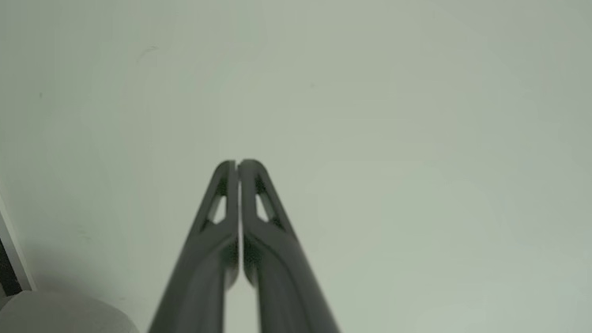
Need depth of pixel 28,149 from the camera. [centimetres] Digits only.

58.0

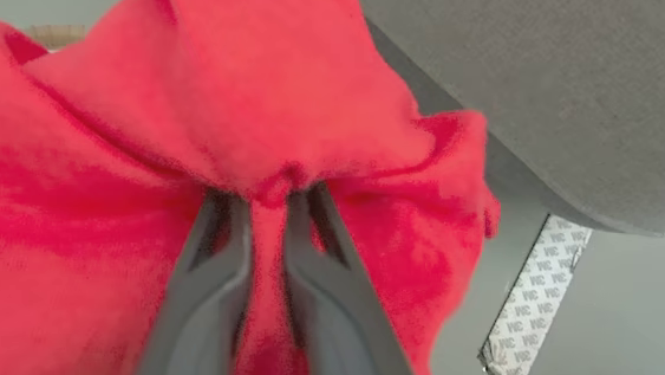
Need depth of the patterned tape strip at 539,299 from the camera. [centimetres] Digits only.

50.9

